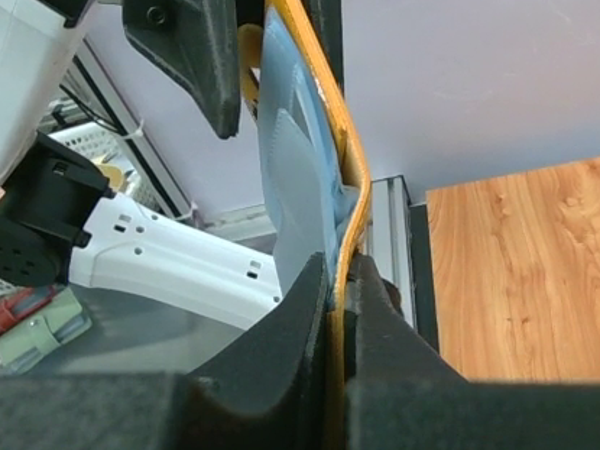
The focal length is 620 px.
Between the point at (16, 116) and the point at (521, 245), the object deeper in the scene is the point at (521, 245).
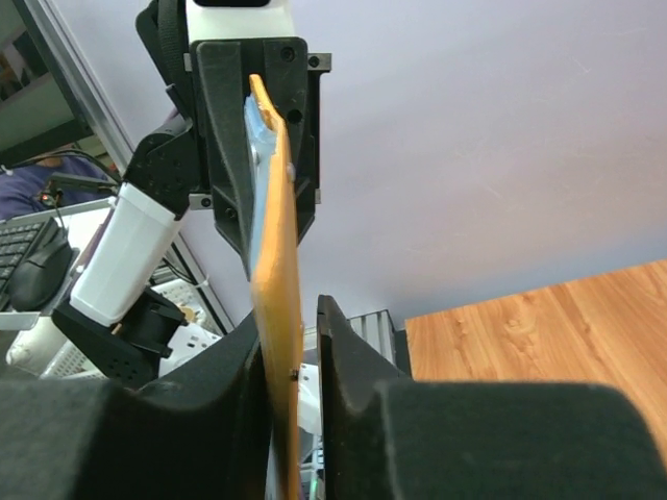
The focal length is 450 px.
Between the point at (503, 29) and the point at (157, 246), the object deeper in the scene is the point at (503, 29).
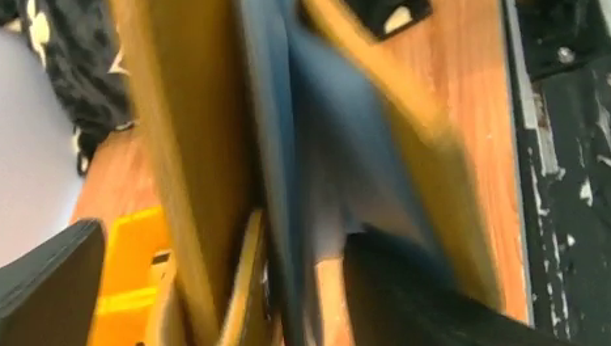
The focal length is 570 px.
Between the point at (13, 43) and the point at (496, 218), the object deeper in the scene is the point at (13, 43).
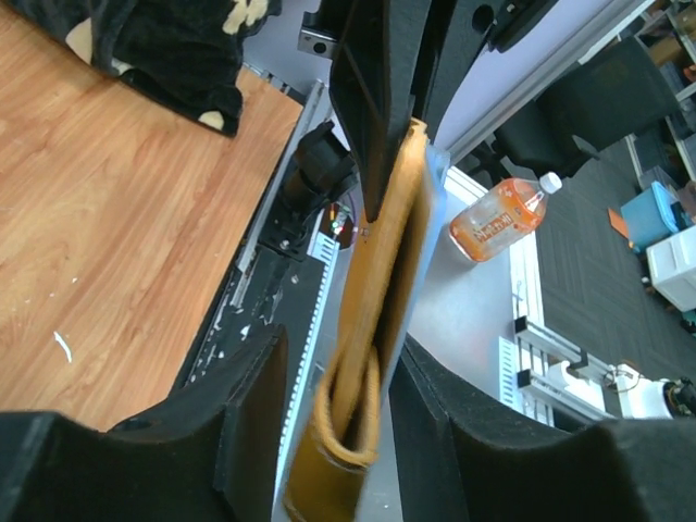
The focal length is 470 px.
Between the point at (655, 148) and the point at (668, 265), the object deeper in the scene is the point at (655, 148).
